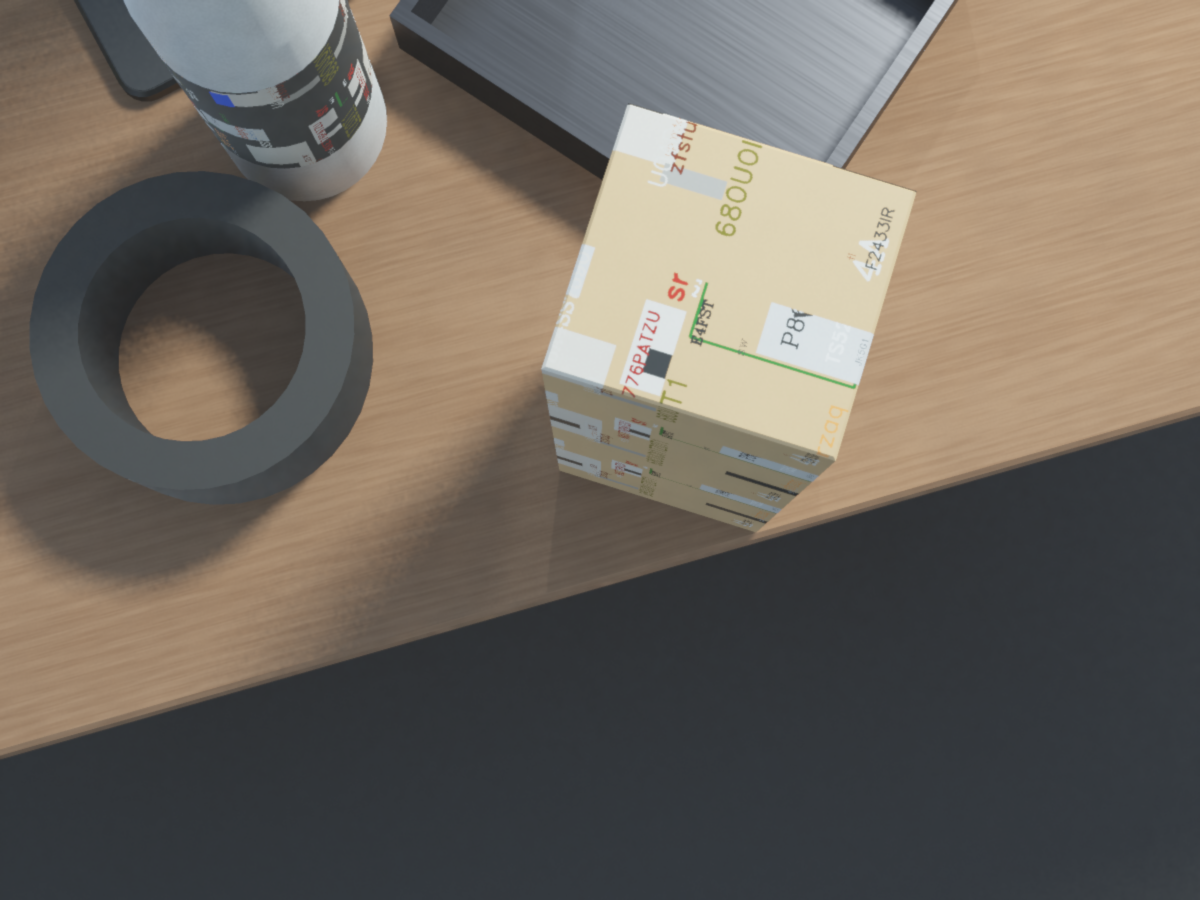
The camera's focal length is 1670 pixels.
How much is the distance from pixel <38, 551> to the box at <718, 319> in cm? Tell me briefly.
Estimated: 30.7 cm.
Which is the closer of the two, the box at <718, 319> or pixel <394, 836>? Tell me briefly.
I'd say the box at <718, 319>.
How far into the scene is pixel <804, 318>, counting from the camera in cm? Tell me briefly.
About 40.2 cm.
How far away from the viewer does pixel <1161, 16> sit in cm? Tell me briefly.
About 62.3 cm.
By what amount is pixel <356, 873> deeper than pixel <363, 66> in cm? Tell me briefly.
83.5 cm, approximately.
